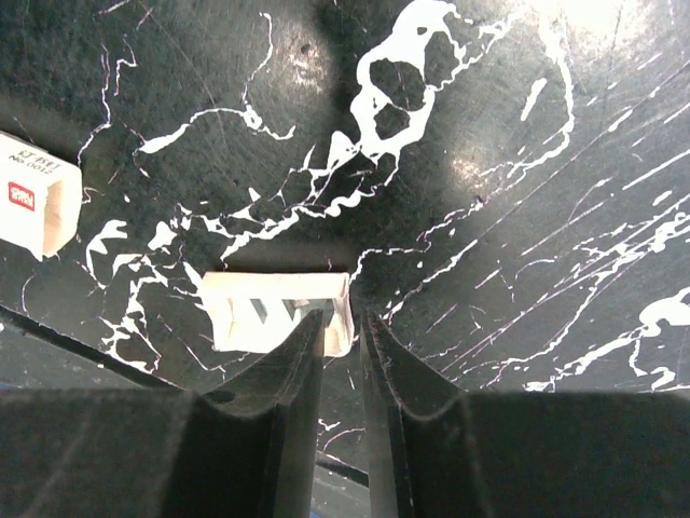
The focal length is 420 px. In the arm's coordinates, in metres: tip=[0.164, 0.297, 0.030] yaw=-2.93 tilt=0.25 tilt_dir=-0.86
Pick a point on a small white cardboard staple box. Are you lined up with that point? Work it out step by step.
Small white cardboard staple box: pixel (41, 183)
Spot straight below the gripper: (342, 312)
Gap right in the picture ≈ -0.090 m
Gap up in the picture ≈ 0.049 m
Picture right, in the arm's axes = (cos(yaw), sin(yaw)) = (cos(-2.93), sin(-2.93)) = (-0.978, -0.210)
Picture up, in the arm's axes = (-sin(yaw), cos(yaw)) = (0.210, -0.978)
Move = gap right × picture right + gap up × picture up = -0.090 × (-0.978, -0.210) + 0.049 × (0.210, -0.978) = (0.098, -0.029) m
Target = tip + move = (0.164, 0.297) + (0.098, -0.029) = (0.262, 0.268) m
Length of the move = √(0.098² + (-0.029)²) = 0.102 m
Lined up (within 0.02 m)? 0.102 ≥ 0.02, so no
